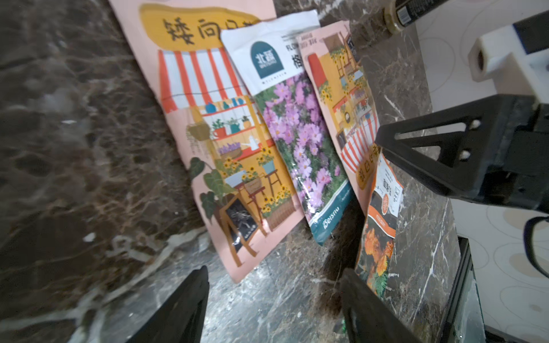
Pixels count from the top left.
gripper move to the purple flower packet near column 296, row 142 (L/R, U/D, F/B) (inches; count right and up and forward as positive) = [1, 1, 3]
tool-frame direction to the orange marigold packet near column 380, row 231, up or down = down
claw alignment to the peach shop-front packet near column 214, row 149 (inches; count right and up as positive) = [-1, 2]
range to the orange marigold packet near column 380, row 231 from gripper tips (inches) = 7
